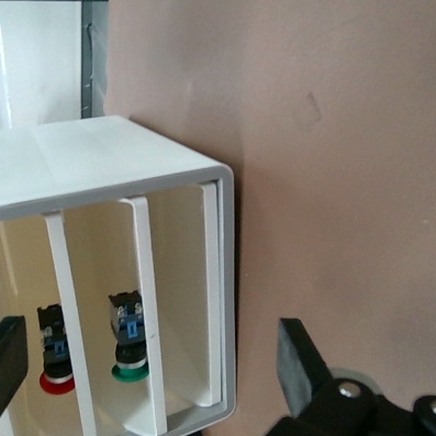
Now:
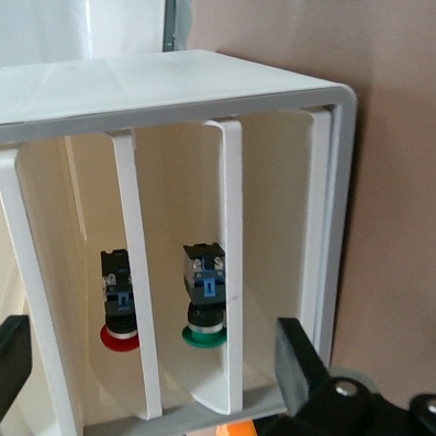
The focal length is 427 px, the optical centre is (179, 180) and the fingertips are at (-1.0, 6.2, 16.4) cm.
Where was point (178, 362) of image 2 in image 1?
[109, 398]
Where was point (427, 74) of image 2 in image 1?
[275, 161]
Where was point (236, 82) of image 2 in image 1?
[143, 163]
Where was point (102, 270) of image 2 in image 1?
[40, 324]
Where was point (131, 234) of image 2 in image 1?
[63, 291]
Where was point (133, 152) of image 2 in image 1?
[62, 225]
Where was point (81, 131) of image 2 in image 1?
[20, 215]
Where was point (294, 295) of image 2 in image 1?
[202, 327]
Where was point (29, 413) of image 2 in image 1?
out of view
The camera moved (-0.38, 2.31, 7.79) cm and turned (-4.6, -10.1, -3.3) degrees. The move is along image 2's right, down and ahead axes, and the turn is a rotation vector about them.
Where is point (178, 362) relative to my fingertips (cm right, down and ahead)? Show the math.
Match in image 1: (109, 398)
Lens distortion: small, but the point shifts too little to triangulate reliably
Depth by eye ≈ 36.5 cm
Right of the camera = (x − centre x) × depth / focal length = (178 − 179) × 36.5 / 427 = -0.1 cm
Down from the camera = (y − centre y) × depth / focal length = (362 − 180) × 36.5 / 427 = 15.6 cm
Offset = (right, down, depth) − fingertips = (-0.1, 15.6, 36.5) − (-1.0, 6.2, 16.4) = (0.9, 9.4, 20.1) cm
Is that point where the fingertips would close? no
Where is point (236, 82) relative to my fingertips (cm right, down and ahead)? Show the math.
Match in image 1: (143, 163)
Lens distortion: small
With the camera's turn undone = (143, 163) rotated by (4.6, 10.1, 3.3) degrees = (221, 128)
Disparity in y = 128 − 82 = 46 px
Pixels from centre = 128 − 180 = -52 px
Depth = (focal length × move down − pixels from centre × move ahead) / disparity = (427 × 2.31 − (-52) × 7.79) / 46 = (986.37 − (-405.08)) / 46 = 1391.45 / 46 = 30.2 cm
Right of the camera = (x − centre x) × depth / focal length = (236 − 179) × 30.2 / 427 = 4.0 cm
Down from the camera = (y − centre y) × depth / focal length = (82 − 180) × 30.2 / 427 = -6.9 cm
Offset = (right, down, depth) − fingertips = (4.0, -6.9, 30.2) − (-1.0, 6.2, 16.4) = (5.0, -13.1, 13.8) cm
Is that point where the fingertips would close? no
